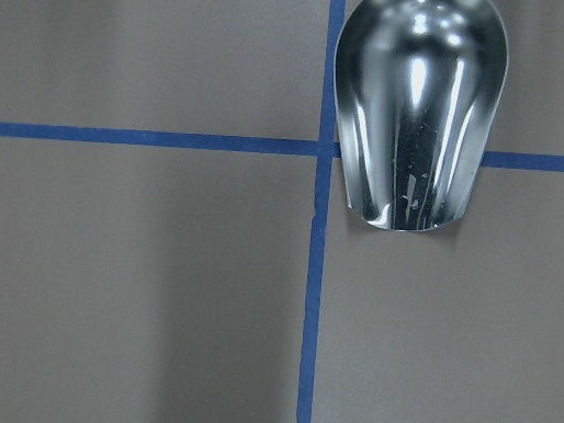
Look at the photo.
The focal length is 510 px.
Say whether the metal scoop at (420,96) is located less than 370 mm from the camera that shot this.
yes
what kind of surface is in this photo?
it's a flat, plain grey surface with crossing lines on it.
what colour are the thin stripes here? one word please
blue
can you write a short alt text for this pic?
a shiny, curved metal scoop shape over a grey surface with crossing blue lines.
If I'm looking through this camera, how far away is pixel (269,323)?
338 mm
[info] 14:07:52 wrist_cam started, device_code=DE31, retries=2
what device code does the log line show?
the device code in the log is DE31.
